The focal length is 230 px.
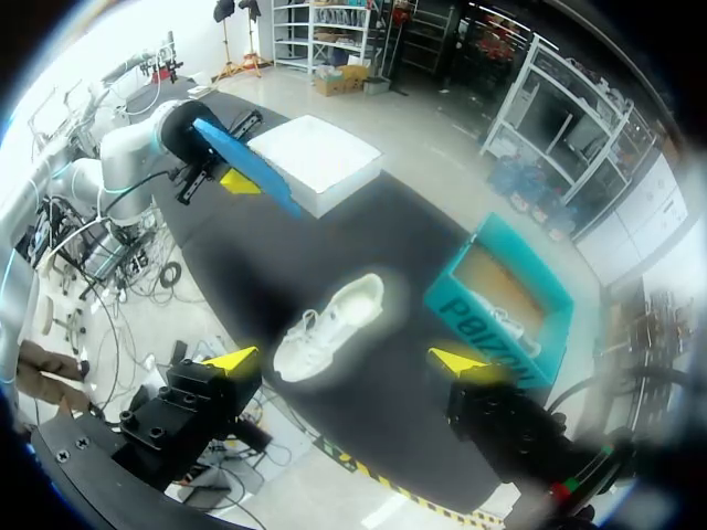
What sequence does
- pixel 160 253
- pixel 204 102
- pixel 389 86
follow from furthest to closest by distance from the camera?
pixel 389 86 → pixel 160 253 → pixel 204 102

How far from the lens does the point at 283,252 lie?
0.601 metres

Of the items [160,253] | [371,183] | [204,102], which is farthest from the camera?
[160,253]

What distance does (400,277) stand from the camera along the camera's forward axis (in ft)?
1.954

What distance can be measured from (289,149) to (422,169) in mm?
1718

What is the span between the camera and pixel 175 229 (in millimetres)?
610

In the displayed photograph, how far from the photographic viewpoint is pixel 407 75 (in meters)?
3.462

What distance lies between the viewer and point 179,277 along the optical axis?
131.3 centimetres

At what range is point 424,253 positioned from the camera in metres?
0.634

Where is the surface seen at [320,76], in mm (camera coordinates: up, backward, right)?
(2648, -2422, -351)

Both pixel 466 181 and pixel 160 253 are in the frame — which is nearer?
pixel 160 253

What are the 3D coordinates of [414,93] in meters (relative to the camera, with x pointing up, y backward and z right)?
(2.908, -2.969, 1.142)

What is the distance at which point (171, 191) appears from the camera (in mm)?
682

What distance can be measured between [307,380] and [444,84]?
5131 mm

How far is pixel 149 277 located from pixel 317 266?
1551mm

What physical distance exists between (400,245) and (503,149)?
2552mm

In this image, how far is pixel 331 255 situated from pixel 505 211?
6.937 ft

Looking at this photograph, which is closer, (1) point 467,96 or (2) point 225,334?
(2) point 225,334

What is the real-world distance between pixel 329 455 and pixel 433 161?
255.7 centimetres

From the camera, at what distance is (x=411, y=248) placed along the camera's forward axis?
2.092ft

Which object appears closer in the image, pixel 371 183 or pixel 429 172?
pixel 371 183

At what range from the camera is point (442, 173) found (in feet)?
6.567

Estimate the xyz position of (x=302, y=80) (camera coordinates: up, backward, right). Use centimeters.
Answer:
(318.3, -296.1, -74.8)
